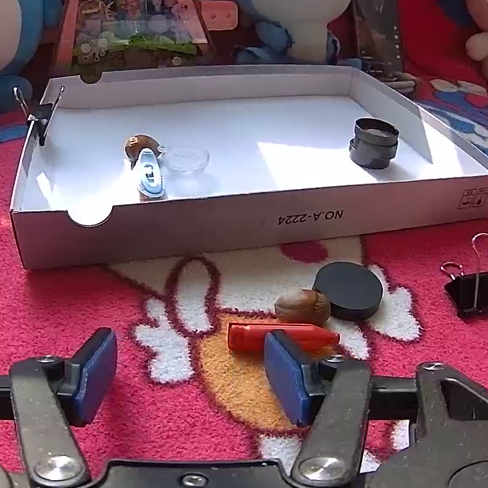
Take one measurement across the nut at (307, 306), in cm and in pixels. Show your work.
Physical span ≈ 2.4 cm
Endpoints: (275, 302), (330, 309)
Span in pixels = √((330 − 275)² + (309 − 302)²) = 55 px
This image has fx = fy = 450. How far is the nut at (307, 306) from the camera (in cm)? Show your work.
Distance from the camera = focal length × physical span ÷ span in pixels = 450 × 2.4 ÷ 55 = 19.6 cm
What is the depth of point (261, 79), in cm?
41.0
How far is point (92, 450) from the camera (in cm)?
14.0
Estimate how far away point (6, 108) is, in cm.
40.0
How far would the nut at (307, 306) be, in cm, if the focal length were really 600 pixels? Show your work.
Distance from the camera = focal length × physical span ÷ span in pixels = 600 × 2.4 ÷ 55 = 26.2 cm
